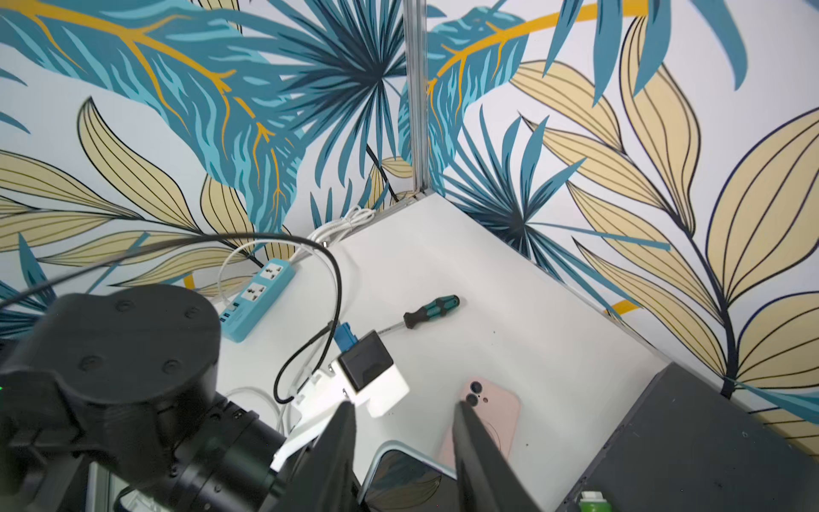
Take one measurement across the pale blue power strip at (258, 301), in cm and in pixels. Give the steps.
Real size ≈ 5.6 cm
Edge pixels: (244, 289), (268, 309)
Size in the image = √((268 - 244)² + (309 - 289)²) = 31 px
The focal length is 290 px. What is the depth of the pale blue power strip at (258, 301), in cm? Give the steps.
Distance from the camera = focal length · real size / size in the image = 290 · 5.6 / 31 = 52.4 cm
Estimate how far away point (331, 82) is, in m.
0.546
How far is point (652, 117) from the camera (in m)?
0.342
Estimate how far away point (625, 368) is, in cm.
42.3
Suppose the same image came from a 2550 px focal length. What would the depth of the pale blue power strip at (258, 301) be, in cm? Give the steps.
Distance from the camera = focal length · real size / size in the image = 2550 · 5.6 / 31 = 460.6 cm
